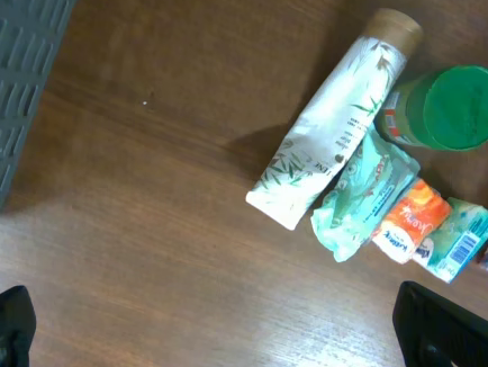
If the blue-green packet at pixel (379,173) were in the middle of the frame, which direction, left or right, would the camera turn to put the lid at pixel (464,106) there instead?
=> Right
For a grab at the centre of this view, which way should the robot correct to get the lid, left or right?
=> Right
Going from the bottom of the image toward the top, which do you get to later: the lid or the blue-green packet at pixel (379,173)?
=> The lid
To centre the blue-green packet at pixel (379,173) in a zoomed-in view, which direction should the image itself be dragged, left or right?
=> Left
